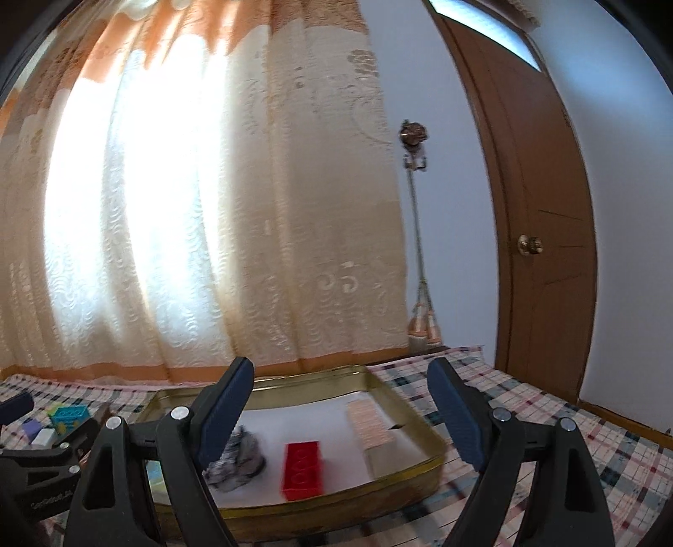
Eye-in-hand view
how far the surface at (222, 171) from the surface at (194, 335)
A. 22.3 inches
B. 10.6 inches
B. 10.6 inches
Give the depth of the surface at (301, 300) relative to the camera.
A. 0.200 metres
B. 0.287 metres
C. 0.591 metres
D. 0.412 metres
D. 0.412 metres
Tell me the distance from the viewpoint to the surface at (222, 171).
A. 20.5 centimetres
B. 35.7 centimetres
B. 35.7 centimetres
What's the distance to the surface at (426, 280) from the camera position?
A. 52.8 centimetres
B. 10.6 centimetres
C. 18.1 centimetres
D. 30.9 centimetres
A. 52.8 centimetres
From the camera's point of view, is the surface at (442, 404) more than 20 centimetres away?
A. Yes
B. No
B. No
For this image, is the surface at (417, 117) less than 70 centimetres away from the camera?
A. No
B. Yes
B. Yes
